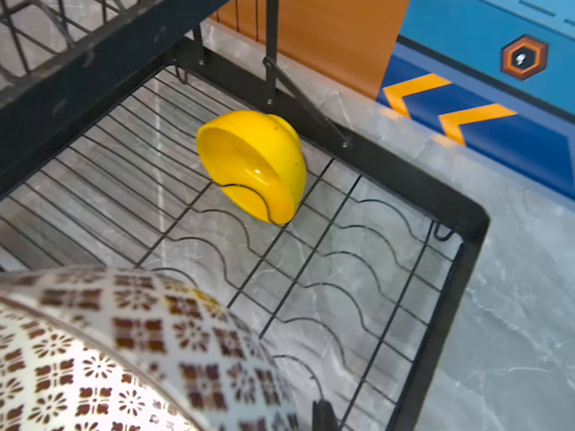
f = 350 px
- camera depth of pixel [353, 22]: 0.44 m
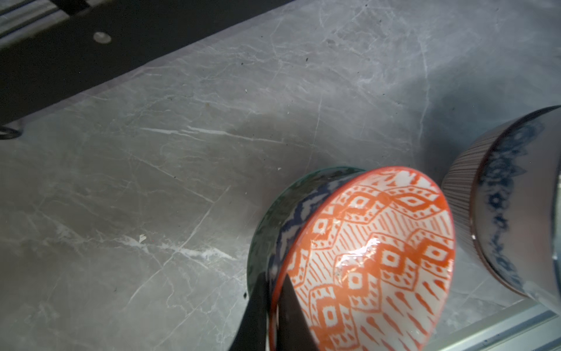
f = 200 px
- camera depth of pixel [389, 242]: 0.13 m
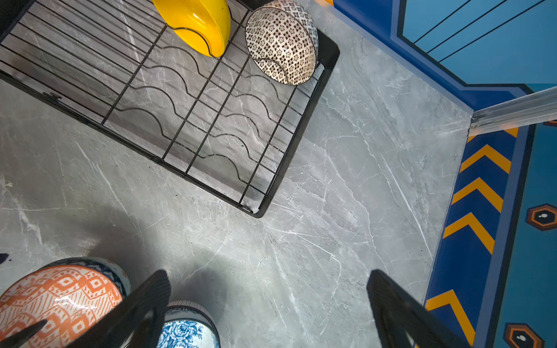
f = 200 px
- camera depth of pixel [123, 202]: 0.29 m
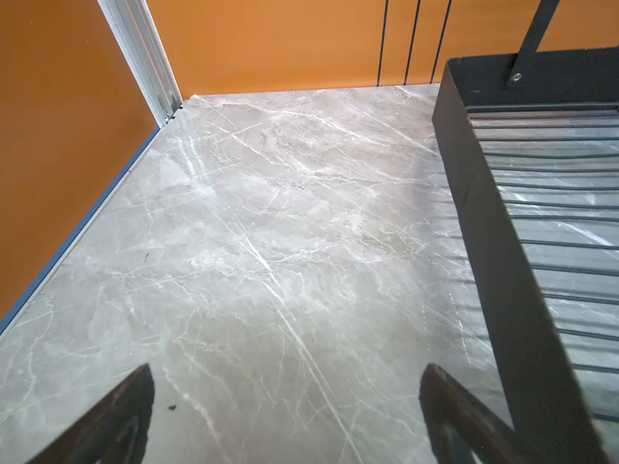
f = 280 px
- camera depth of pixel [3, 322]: 0.23 m
